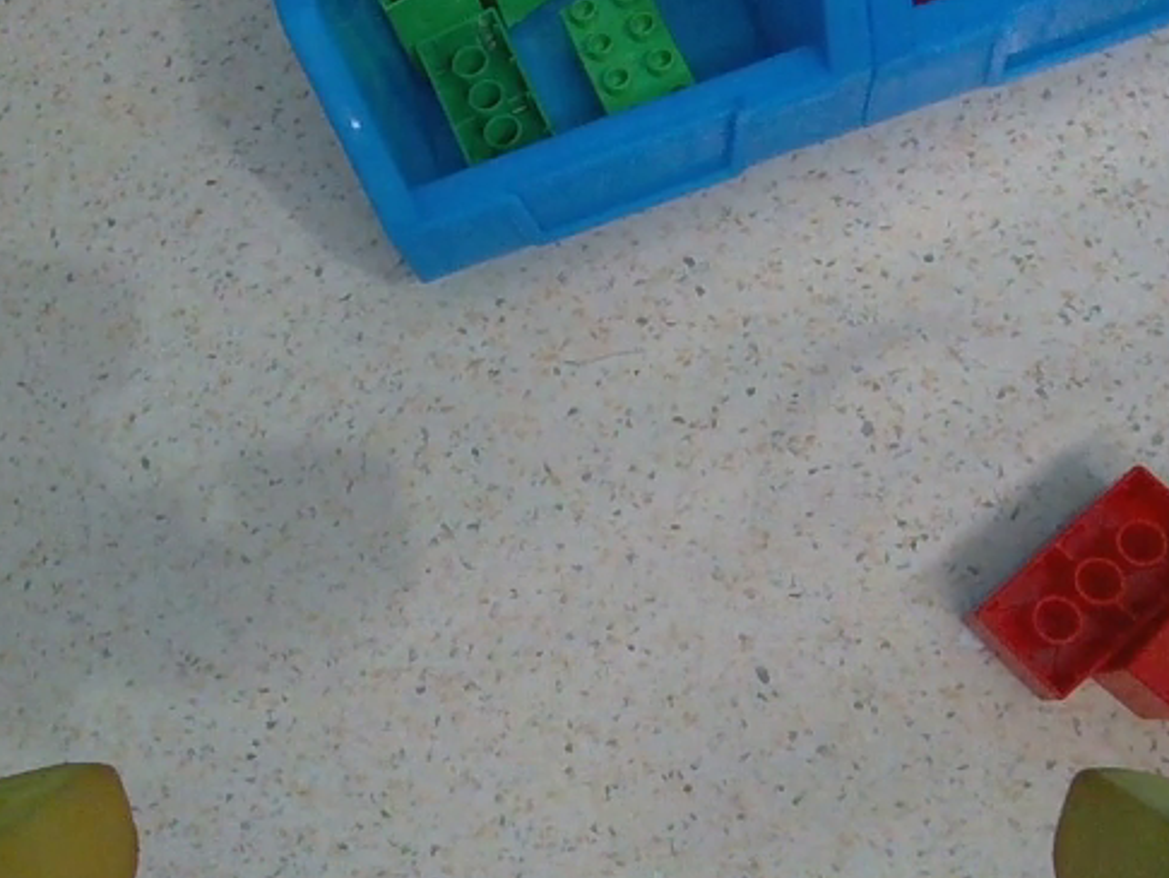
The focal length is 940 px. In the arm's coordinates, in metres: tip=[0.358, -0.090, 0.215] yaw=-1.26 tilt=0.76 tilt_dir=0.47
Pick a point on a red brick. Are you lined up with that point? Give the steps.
Red brick: pixel (1098, 580)
Going straight down, the gripper lands at: (694, 769)
Offset right in the picture ≈ 0.115 m
Offset up in the picture ≈ 0.052 m
Picture right, in the arm's axes = (cos(yaw), sin(yaw)) = (cos(-1.26), sin(-1.26)) = (0.306, -0.952)
Picture up, in the arm's axes = (-sin(yaw), cos(yaw)) = (0.952, 0.306)
Move = offset right · picture right + offset up · picture up = 0.115 · (0.306, -0.952) + 0.052 · (0.952, 0.306) = (0.085, -0.094) m
New position = tip + move = (0.358, -0.090) + (0.085, -0.094) = (0.443, -0.184) m
Length of the move = √(0.085² + (-0.094)²) = 0.127 m
Lined up (within 0.02 m)? 0.127 ≥ 0.02, so no
